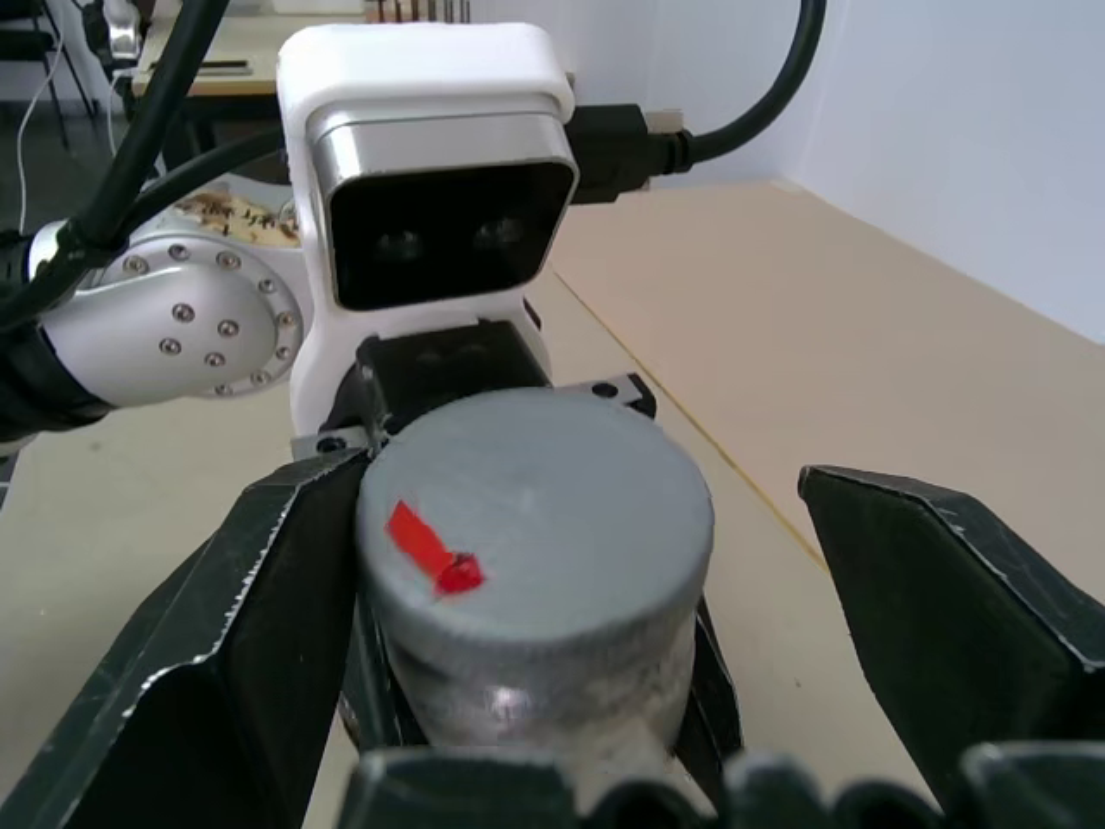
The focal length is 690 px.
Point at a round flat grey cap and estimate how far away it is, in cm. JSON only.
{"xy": [536, 510], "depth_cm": 8.6}
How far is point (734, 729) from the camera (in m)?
0.099
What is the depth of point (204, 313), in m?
0.189
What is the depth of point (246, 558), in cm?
6.4
